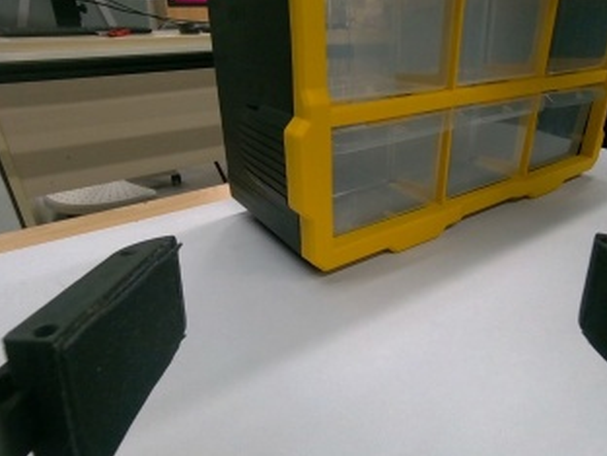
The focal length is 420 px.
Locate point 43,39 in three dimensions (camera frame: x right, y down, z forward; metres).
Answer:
(-0.687, -0.499, 1.166)

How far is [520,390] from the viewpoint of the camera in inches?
8.18

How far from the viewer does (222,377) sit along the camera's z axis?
0.229m

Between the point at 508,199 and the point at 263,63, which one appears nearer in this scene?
the point at 263,63

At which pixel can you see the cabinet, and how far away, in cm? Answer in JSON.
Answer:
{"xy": [448, 139], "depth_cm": 32.9}

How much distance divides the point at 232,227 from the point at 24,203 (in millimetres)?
1191

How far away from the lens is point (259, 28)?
0.899 feet

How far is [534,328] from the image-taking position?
24.8 centimetres

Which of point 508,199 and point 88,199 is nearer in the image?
point 508,199

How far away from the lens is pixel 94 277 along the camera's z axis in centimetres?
7.7

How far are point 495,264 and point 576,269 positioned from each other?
0.060 m

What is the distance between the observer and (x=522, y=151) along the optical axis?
0.399 meters

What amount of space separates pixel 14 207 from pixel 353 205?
51.20 inches

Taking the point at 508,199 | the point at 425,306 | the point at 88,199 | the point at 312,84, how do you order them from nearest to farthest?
the point at 312,84 → the point at 425,306 → the point at 508,199 → the point at 88,199

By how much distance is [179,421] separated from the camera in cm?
20.5

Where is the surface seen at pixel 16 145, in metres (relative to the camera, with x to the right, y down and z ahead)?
(-0.826, -0.239, 1.276)

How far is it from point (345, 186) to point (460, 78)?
0.421 ft

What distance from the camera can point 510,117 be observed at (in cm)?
37.1
